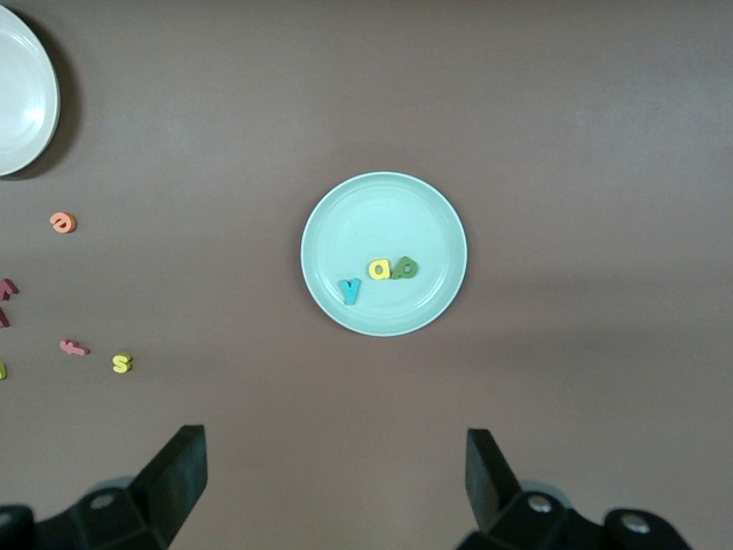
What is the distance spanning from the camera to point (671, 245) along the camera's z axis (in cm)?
54.7

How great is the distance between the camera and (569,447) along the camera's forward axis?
60.1 cm

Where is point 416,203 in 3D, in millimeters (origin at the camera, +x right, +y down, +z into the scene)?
(56, -88, 533)

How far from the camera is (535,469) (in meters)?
0.61

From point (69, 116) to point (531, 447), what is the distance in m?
0.73

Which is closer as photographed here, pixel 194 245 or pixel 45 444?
pixel 194 245

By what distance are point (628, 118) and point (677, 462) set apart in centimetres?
46.3

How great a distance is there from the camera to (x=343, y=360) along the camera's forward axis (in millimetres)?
586

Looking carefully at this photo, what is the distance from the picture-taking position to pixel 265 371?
0.59 metres

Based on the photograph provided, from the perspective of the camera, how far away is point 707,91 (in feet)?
1.68

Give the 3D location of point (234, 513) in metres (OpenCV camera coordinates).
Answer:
(-0.196, 0.343, 0.636)

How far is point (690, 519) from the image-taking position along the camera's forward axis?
2.020ft

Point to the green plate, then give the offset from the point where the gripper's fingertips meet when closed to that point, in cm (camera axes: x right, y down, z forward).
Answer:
(424, 206), offset (7.7, -14.4, 36.9)

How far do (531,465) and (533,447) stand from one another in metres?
0.03

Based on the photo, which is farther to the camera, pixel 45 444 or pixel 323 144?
pixel 45 444

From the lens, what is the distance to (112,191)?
1.805ft

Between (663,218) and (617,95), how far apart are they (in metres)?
0.16

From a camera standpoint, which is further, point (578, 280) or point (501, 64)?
point (578, 280)
